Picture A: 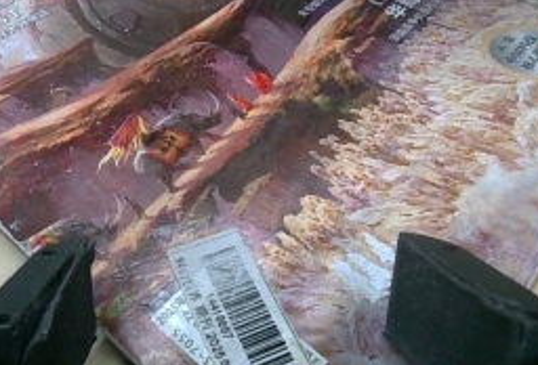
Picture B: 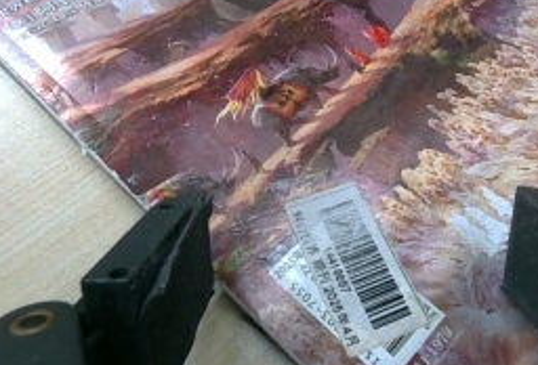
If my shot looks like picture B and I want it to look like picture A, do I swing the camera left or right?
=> right
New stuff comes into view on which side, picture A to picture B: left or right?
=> left
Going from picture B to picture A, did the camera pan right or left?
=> right
